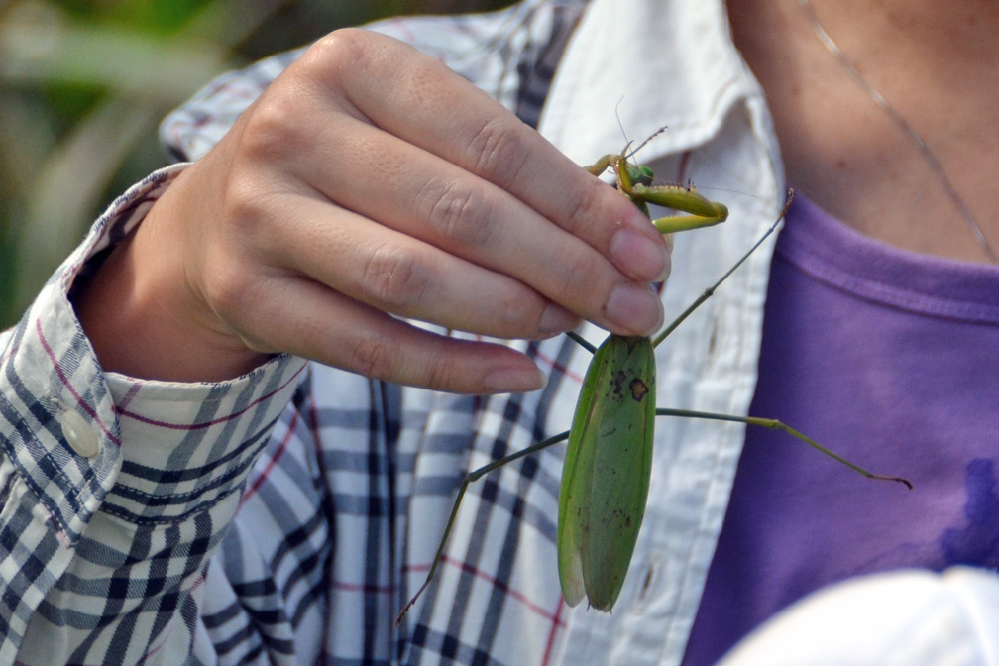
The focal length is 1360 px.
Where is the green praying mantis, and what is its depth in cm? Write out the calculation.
Location: (620, 420)
Edge pixels: (567, 603), (696, 192)
Size in pixels = sqrt((696 - 567)^2 + (603 - 192)^2) = 431 px
Real size: about 9.0 cm
Distance from the camera = focal length * real size / size in pixels = 1360 * 9.0 / 431 = 28.4 cm
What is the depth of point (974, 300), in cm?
33.3
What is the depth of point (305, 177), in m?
0.254
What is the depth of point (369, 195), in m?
0.251
